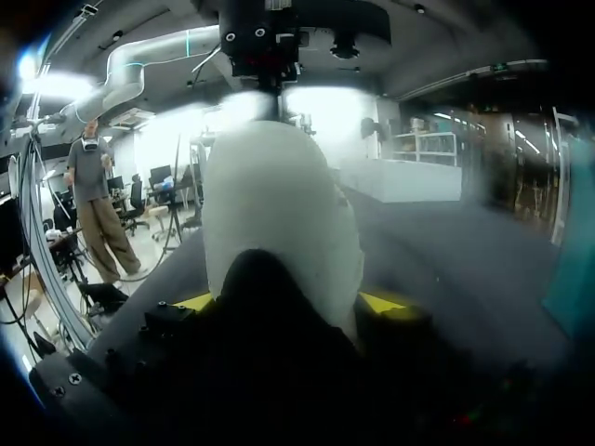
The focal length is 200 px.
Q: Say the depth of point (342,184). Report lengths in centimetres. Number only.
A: 73
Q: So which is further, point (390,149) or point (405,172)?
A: point (390,149)
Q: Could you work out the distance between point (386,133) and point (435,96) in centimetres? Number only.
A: 179
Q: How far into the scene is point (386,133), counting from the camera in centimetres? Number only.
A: 430
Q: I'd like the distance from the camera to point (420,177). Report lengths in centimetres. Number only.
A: 40
